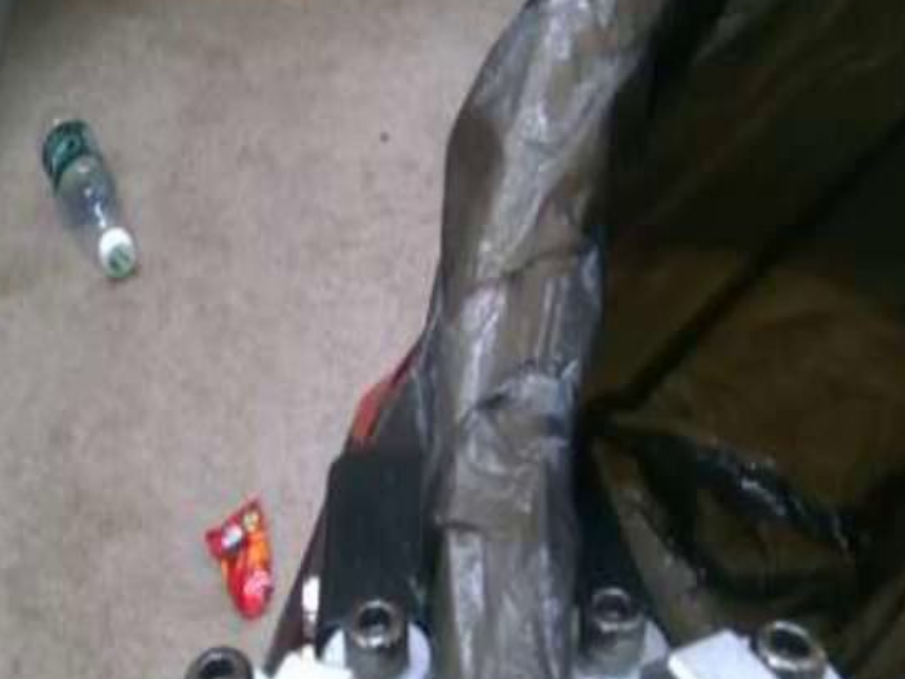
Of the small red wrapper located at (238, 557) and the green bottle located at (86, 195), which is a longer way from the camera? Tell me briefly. The green bottle is the farther one.
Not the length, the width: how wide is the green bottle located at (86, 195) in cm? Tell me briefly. Best guess: 5.8 centimeters.
